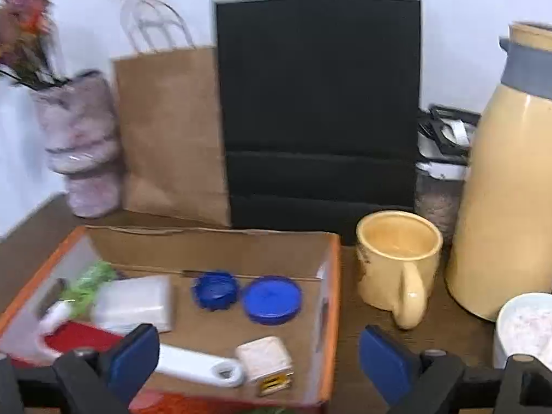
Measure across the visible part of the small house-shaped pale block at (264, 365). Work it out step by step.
True size ≈ 4.2 cm
Opposite edges: (245, 373), (290, 357)
Size in the image = √((290 − 245)² + (373 − 357)²) = 48 px
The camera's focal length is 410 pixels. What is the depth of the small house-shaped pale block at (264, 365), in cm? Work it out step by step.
Distance = focal length × true size ÷ size in the image = 410 × 4.2 ÷ 48 = 35.9 cm
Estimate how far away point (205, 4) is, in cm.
52.8
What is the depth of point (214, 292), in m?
0.455
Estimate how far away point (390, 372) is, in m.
0.109
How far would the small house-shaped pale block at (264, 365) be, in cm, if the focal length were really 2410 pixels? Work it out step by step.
Distance = focal length × true size ÷ size in the image = 2410 × 4.2 ÷ 48 = 210.9 cm
